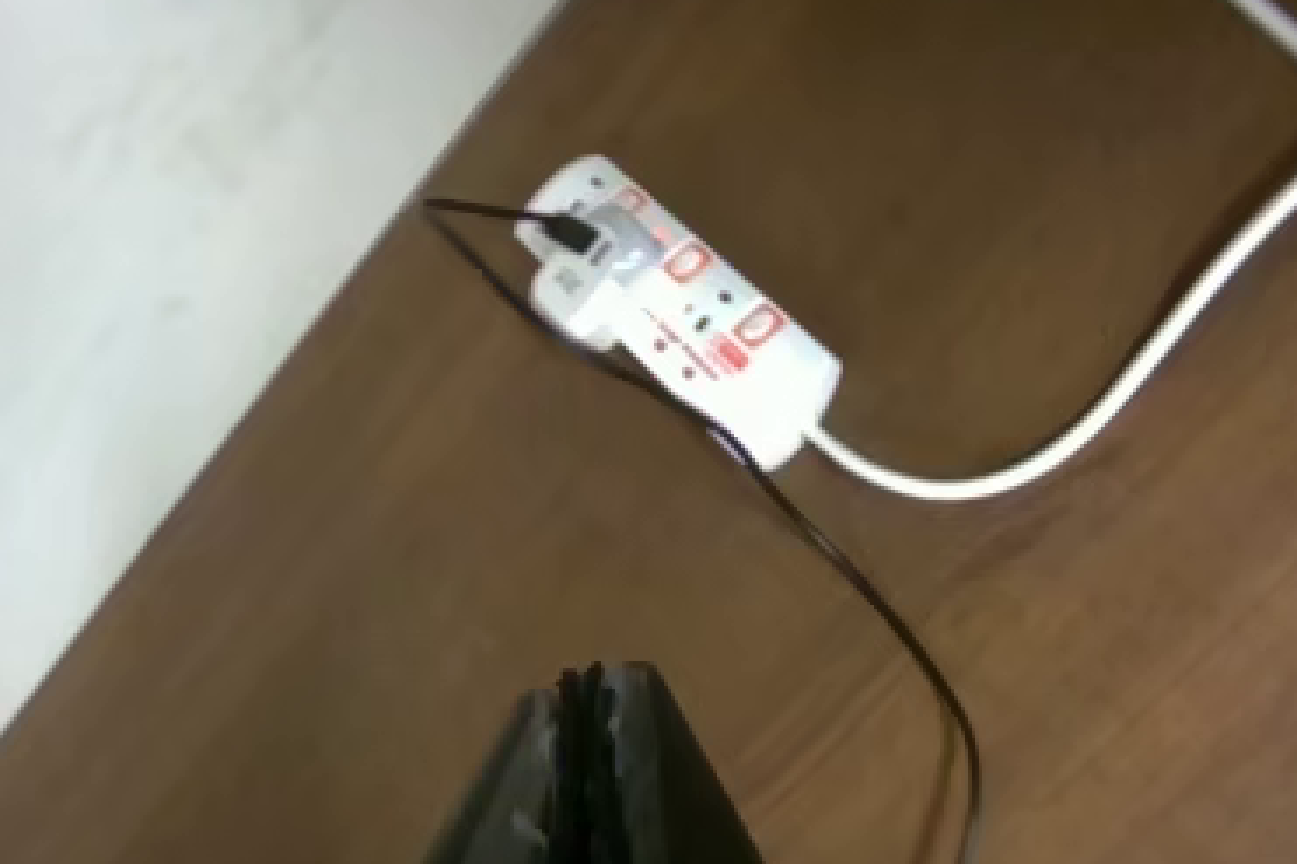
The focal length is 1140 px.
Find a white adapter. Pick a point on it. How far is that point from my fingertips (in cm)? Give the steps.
Where the fingertips would meet: pixel (581, 753), depth ≈ 9.5 cm
White adapter: pixel (645, 292), depth ≈ 57.1 cm
Ahead = object depth − fingertip depth = 57.1 − 9.5 = 47.6 cm
Right of the fingertips ≈ 3.1 cm
Down from the fingertips ≈ -5.7 cm
Straight-line distance = √(ahead² + right² + down²) = √(47.6² + 3.1² + (-5.7)²) = 48.0 cm
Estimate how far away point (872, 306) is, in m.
0.540
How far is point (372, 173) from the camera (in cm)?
69.5
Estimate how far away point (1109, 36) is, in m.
0.512
